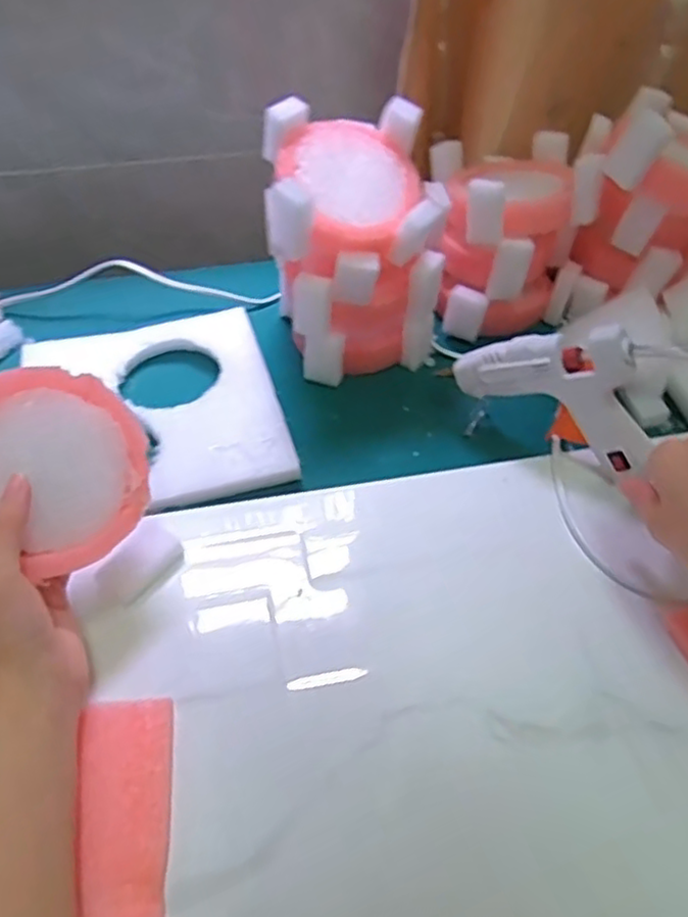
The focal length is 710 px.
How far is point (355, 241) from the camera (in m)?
0.463
